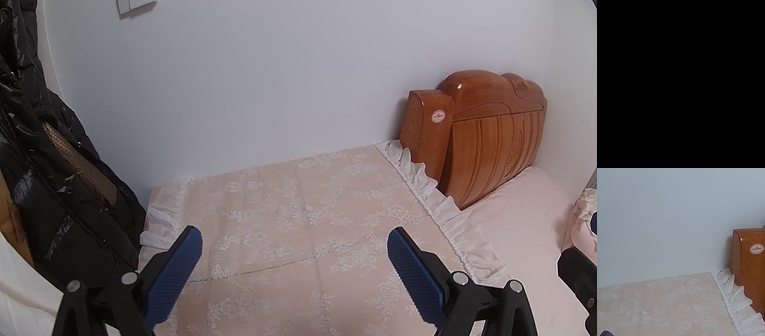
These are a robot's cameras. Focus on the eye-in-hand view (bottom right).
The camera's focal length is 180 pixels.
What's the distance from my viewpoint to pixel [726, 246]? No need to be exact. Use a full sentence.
The z-distance from the camera to pixel [726, 246] is 68 cm.

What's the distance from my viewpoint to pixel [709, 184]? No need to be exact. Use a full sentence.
The z-distance from the camera to pixel [709, 184] is 57 cm.

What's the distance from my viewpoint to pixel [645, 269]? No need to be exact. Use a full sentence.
The z-distance from the camera to pixel [645, 269] is 68 cm.

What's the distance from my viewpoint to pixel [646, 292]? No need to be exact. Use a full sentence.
The z-distance from the camera to pixel [646, 292] is 63 cm.

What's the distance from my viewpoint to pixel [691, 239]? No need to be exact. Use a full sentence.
The z-distance from the camera to pixel [691, 239] is 65 cm.

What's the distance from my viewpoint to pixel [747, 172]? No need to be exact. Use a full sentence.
The z-distance from the camera to pixel [747, 172] is 56 cm.

